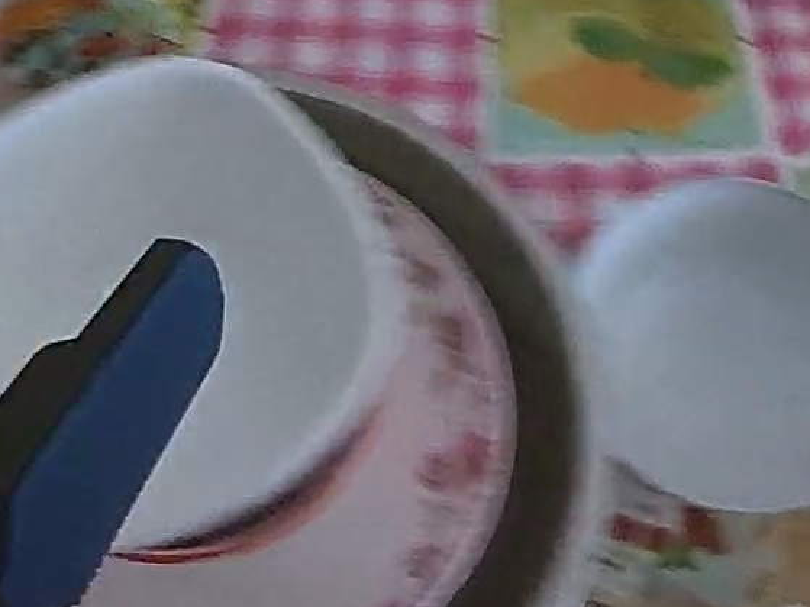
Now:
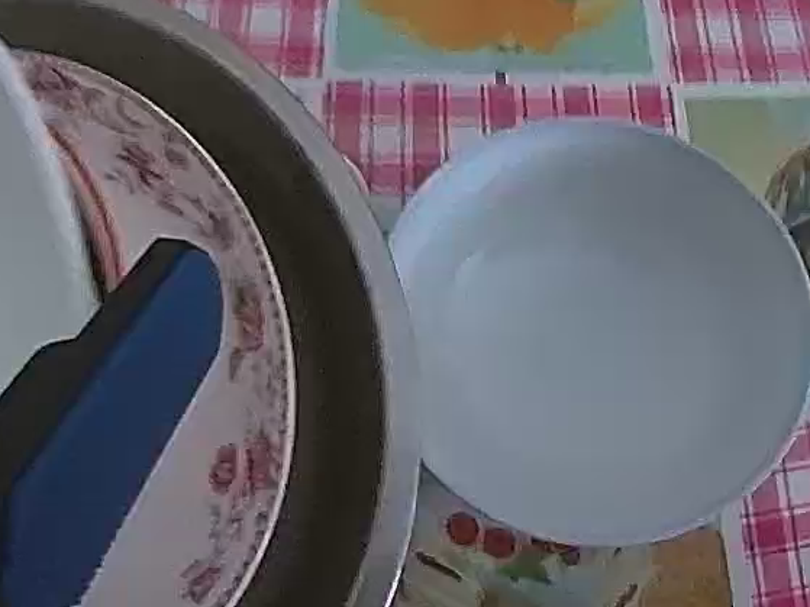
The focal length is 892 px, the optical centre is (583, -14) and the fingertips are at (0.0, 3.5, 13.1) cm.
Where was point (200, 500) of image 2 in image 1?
[407, 494]
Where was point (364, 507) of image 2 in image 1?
[559, 502]
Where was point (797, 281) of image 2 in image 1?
out of view
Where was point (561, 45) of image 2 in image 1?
[683, 128]
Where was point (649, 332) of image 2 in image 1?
[777, 355]
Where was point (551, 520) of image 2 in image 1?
[712, 499]
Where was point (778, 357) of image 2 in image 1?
out of view
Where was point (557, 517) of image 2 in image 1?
[716, 497]
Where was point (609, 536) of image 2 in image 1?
[744, 531]
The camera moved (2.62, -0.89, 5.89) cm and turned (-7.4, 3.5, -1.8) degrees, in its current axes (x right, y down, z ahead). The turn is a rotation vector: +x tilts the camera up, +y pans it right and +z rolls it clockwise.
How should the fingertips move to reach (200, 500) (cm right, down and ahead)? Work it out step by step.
In image 1: (407, 494)
Lens distortion: too large to triangulate
Depth ≈ 17.4 cm
Right of the camera ≈ -9.2 cm
Down from the camera ≈ 12.3 cm
Offset = (right, down, depth) − fingertips = (-9.2, 12.3, 17.4) − (0.0, 3.5, 13.1) = (-9.2, 8.8, 4.3) cm
Is that point where the fingertips would close? no
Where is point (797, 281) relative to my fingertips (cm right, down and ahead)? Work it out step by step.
In image 1: out of view, so can't triangulate
Depth ≈ 22.9 cm
Right of the camera ≈ 5.8 cm
Down from the camera ≈ 8.0 cm
Offset = (right, down, depth) − fingertips = (5.8, 8.0, 22.9) − (0.0, 3.5, 13.1) = (5.8, 4.5, 9.8) cm
Is that point where the fingertips would close? no
